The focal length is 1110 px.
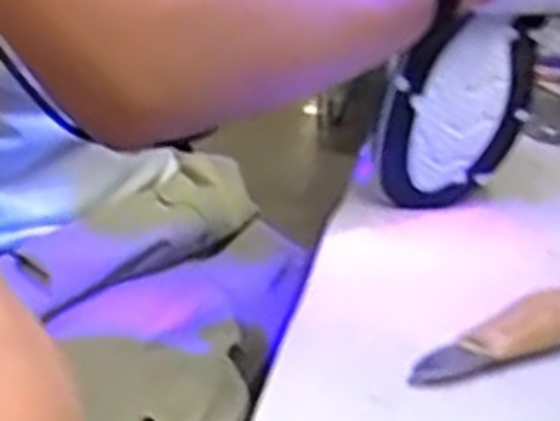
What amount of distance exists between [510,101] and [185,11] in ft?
0.902

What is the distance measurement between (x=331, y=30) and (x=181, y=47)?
84mm

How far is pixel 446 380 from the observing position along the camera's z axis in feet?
1.740

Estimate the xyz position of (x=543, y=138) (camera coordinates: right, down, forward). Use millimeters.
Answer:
(227, -63, 985)

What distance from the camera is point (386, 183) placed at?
2.551ft

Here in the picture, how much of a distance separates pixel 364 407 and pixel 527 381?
9.3 centimetres

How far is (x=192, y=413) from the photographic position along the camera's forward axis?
28.85 inches

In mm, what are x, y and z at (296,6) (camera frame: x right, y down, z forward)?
(9, -112, 608)

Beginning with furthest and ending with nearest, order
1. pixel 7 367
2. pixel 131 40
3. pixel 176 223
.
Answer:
pixel 176 223, pixel 131 40, pixel 7 367

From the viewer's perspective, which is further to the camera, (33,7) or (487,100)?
(487,100)

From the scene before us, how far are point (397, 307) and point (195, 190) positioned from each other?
41.8 centimetres

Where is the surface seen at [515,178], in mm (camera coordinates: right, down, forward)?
(188, -26, 915)

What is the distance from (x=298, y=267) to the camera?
1002 mm

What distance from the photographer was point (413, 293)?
0.614 meters

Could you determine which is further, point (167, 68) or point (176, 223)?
point (176, 223)

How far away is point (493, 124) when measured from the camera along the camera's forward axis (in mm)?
770

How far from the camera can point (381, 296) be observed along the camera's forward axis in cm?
60.5

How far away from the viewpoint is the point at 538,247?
74.1cm

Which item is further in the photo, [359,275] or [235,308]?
[235,308]

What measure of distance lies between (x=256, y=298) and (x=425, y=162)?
0.737 ft

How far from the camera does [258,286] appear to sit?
0.935 meters

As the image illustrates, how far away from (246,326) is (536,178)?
10.19 inches

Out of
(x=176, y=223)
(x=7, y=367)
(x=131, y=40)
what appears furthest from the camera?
(x=176, y=223)
